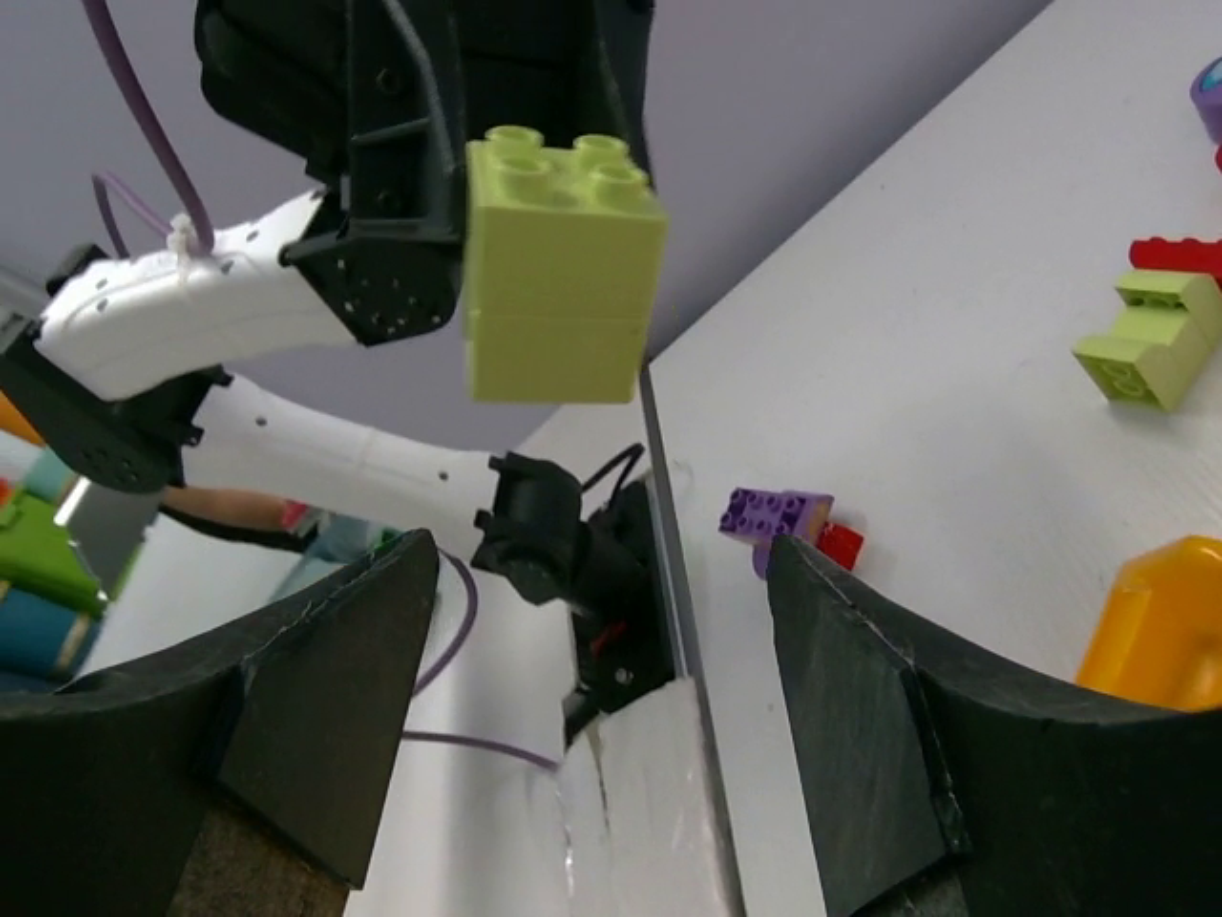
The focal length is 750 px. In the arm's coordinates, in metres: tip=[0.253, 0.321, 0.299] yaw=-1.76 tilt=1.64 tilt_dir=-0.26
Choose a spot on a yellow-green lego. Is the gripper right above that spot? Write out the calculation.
Yellow-green lego: pixel (566, 234)
Spot straight below the gripper: (1138, 871)
Offset right in the picture: about 0.038 m (measured in the arm's xy plane; from this camera angle, the point appears left of the landing spot)
Offset up in the picture: about 0.019 m
Picture right, in the arm's axes = (cos(yaw), sin(yaw)) = (cos(-1.76), sin(-1.76)) = (-0.188, -0.982)
Picture up, in the arm's axes = (-sin(yaw), cos(yaw)) = (0.982, -0.188)
Move = offset right * picture right + offset up * picture up = 0.038 * (-0.188, -0.982) + 0.019 * (0.982, -0.188) = (0.012, -0.041) m
Target = tip + move = (0.253, 0.321) + (0.012, -0.041) = (0.265, 0.280) m
Distance to move = sqrt(0.012^2 + (-0.041)^2) = 0.043 m
Lined up (within 0.02 m)? 0.043 >= 0.02, so no
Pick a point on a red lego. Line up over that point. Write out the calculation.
Red lego: pixel (850, 539)
Spot straight below the gripper: (1138, 871)
Offset right in the picture: about -0.073 m
Offset up in the picture: about 0.200 m
Picture right, in the arm's axes = (cos(yaw), sin(yaw)) = (cos(-1.76), sin(-1.76)) = (-0.188, -0.982)
Picture up, in the arm's axes = (-sin(yaw), cos(yaw)) = (0.982, -0.188)
Move = offset right * picture right + offset up * picture up = -0.073 * (-0.188, -0.982) + 0.200 * (0.982, -0.188) = (0.210, 0.034) m
Target = tip + move = (0.253, 0.321) + (0.210, 0.034) = (0.463, 0.355) m
Distance to move = sqrt(0.210^2 + 0.034^2) = 0.213 m
Lined up before the move (within 0.02 m)? 0.213 >= 0.02, so no
